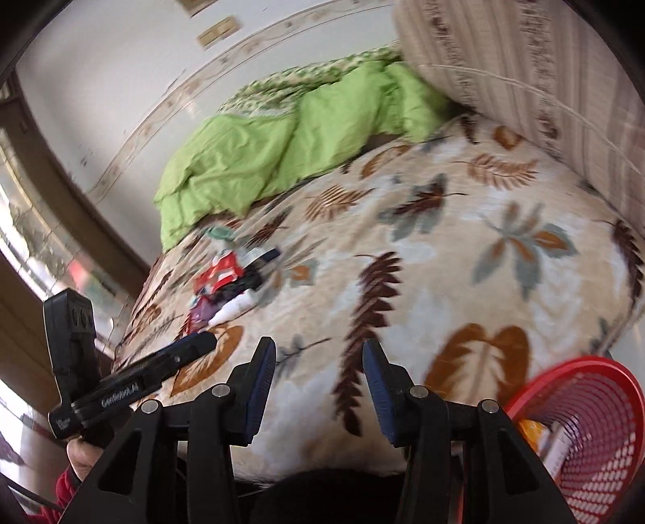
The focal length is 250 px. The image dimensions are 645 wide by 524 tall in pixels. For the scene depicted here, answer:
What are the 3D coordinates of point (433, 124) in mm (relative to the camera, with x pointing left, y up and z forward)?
(-296, 392, 493)

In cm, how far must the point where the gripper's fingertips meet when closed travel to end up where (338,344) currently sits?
14.9

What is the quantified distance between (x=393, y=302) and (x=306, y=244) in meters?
0.227

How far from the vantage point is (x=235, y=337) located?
1.206ft

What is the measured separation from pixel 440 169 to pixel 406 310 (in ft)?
1.058

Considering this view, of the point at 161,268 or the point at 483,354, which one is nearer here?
the point at 483,354

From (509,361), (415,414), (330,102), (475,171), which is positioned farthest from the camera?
(330,102)

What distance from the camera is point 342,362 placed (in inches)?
10.00

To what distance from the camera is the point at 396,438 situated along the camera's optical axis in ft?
0.203

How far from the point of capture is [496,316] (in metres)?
0.196

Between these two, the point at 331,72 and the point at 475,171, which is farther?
the point at 331,72

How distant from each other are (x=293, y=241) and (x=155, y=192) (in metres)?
0.992

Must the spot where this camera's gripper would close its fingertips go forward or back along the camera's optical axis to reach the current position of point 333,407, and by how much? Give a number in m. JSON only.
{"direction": "forward", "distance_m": 0.098}

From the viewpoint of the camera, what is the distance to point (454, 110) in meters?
0.529

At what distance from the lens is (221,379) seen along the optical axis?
0.315 m

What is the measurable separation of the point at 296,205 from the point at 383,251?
31.8 cm

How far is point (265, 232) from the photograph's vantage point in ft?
1.855

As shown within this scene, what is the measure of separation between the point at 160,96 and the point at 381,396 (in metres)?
1.251

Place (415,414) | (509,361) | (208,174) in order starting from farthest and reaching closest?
1. (208,174)
2. (509,361)
3. (415,414)

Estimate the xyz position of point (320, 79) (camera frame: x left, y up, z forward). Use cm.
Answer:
(-0.7, 67.2, 64.0)

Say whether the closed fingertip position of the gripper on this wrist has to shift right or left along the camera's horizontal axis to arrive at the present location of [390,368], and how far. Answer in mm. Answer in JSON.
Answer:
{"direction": "right", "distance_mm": 28}

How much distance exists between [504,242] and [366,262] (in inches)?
7.65

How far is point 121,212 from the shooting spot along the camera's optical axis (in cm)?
102.1

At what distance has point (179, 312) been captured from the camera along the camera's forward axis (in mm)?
512

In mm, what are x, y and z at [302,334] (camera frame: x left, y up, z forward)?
(20, -72, 309)

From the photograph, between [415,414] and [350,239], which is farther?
[350,239]

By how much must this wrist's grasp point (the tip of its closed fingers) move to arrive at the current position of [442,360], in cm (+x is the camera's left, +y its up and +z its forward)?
(-11.5, -4.1, 7.3)
